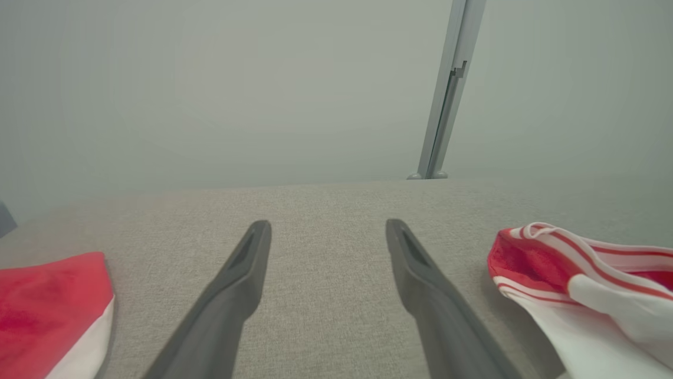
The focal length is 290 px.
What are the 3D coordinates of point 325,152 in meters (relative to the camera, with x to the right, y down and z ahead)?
(-0.027, -0.083, 0.665)

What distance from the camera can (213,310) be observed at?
0.218ft

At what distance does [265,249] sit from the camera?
0.092 metres

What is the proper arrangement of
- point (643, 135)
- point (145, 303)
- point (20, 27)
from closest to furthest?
point (145, 303)
point (20, 27)
point (643, 135)

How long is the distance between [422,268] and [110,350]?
206 millimetres

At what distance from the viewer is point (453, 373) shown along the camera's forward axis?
5.7 centimetres

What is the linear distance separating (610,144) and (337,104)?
79.4cm

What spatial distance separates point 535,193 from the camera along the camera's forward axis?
1.295 feet

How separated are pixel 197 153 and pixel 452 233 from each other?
0.530 metres

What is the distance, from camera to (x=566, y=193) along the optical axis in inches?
15.65

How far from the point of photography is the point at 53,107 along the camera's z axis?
1.669 feet

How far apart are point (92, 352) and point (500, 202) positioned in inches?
16.30

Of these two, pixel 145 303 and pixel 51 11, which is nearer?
pixel 145 303

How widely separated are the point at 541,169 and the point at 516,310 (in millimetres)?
755

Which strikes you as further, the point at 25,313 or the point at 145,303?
the point at 145,303

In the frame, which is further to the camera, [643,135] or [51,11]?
[643,135]

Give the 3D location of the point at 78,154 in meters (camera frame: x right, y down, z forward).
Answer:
(-0.514, -0.070, 0.555)

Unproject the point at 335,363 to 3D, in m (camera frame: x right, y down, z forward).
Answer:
(-0.001, 0.108, 0.170)

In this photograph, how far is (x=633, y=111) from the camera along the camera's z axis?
2.493 ft

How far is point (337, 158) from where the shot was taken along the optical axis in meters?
0.677

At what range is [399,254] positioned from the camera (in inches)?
3.59

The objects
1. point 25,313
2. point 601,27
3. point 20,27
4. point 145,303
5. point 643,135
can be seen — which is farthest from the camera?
point 643,135

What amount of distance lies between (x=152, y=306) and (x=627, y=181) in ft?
2.227
